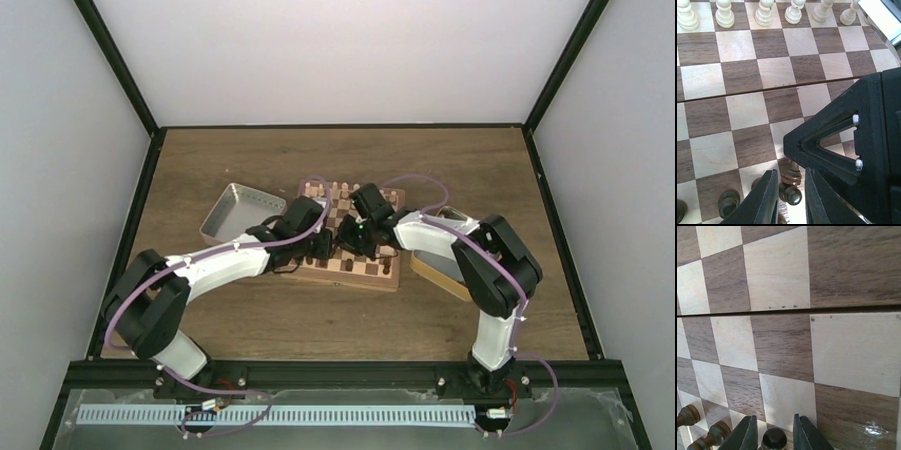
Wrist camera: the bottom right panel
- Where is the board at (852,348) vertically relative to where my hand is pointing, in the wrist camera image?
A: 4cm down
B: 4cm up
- B
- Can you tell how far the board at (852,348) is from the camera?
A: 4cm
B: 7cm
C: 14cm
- B
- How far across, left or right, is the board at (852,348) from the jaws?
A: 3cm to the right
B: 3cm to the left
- A
